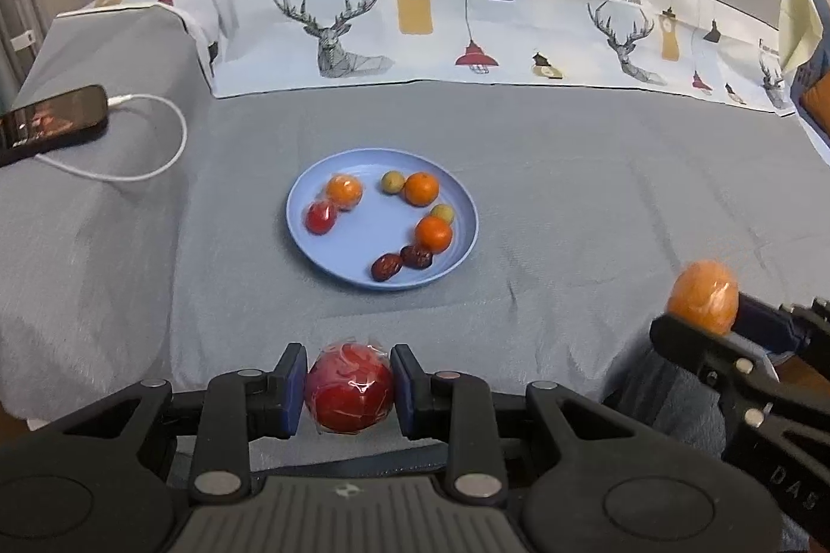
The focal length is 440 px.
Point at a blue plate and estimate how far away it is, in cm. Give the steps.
Pixel: (378, 227)
Edge pixels: (286, 219), (478, 219)
Size in pixels = 478 - 286 = 192 px
Actual size ≈ 20.4 cm
Depth = focal length × actual size / size in pixels = 440 × 20.4 / 192 = 46.8 cm
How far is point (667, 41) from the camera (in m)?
0.74
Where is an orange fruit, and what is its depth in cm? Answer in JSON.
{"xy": [702, 297], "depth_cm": 13.7}
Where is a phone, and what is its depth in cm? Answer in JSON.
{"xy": [74, 117], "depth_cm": 31.8}
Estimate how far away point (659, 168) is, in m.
0.56
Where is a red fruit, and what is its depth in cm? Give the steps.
Pixel: (322, 213)
Edge pixels: (315, 234), (326, 200)
Size in pixels = √((326 - 315)² + (234 - 200)²) = 36 px
Actual size ≈ 3.7 cm
Depth = focal length × actual size / size in pixels = 440 × 3.7 / 36 = 45.2 cm
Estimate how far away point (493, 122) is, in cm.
61.3
